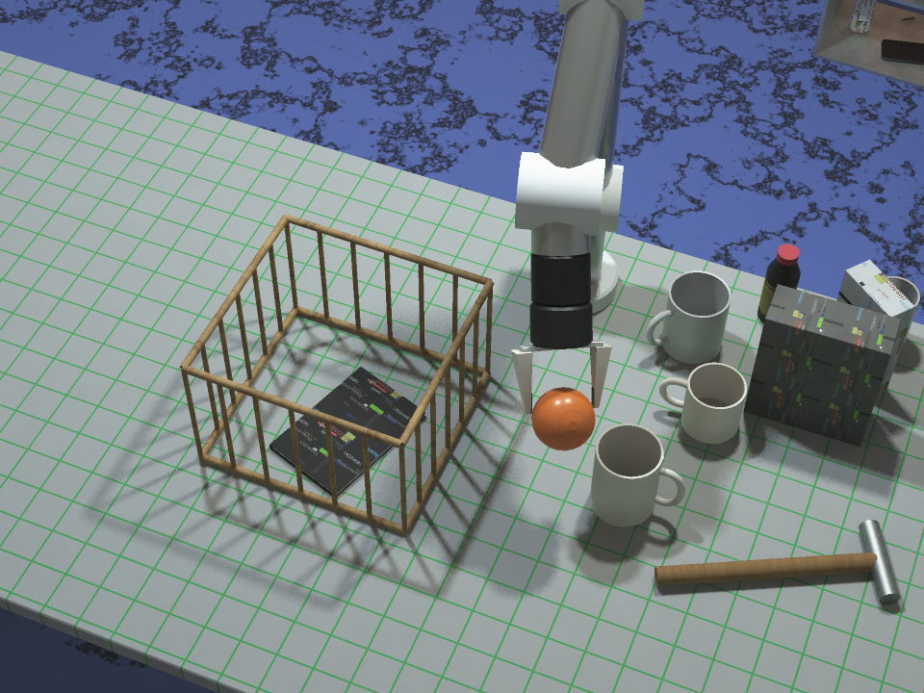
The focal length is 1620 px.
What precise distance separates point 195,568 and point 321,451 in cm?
23.3

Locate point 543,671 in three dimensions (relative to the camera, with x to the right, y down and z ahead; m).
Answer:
(0.099, 0.397, 1.978)

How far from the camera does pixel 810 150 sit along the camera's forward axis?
12.275 feet

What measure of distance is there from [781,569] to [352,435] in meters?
0.59

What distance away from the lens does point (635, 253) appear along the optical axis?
2420 millimetres

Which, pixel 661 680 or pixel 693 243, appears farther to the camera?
pixel 693 243

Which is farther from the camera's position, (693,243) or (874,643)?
(693,243)

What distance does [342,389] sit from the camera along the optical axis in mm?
2240

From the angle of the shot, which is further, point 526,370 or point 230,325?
point 230,325

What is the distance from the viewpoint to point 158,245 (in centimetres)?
242.3

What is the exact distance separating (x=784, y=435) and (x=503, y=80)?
187.7 centimetres

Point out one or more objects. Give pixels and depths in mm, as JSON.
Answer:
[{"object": "mug", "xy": [629, 459], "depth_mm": 2135}, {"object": "book", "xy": [354, 406], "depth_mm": 2221}]

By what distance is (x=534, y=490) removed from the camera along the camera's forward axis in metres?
2.15

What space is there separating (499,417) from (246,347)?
357 millimetres

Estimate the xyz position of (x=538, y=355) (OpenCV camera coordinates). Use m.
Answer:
(0.108, 0.013, 2.293)

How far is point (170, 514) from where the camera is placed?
2.12 meters

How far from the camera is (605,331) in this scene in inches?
91.44

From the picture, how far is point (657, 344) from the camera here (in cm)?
227.1
